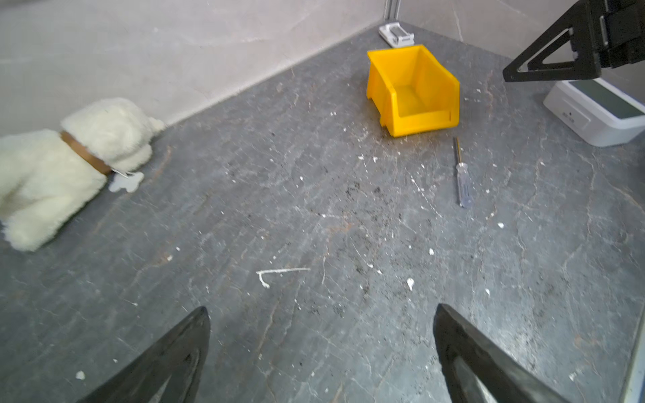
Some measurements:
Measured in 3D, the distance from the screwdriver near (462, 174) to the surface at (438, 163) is 0.04 m.
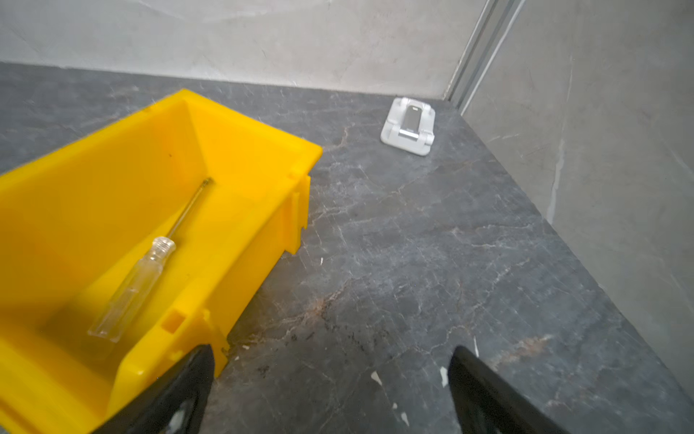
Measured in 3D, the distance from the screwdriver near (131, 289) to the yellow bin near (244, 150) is 0.11 m.
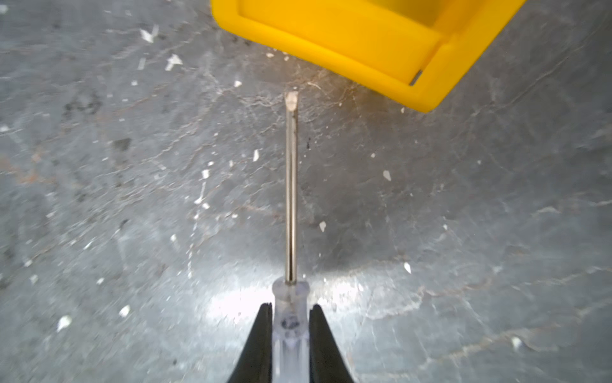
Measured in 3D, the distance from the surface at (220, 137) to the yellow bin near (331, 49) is 0.08 m.
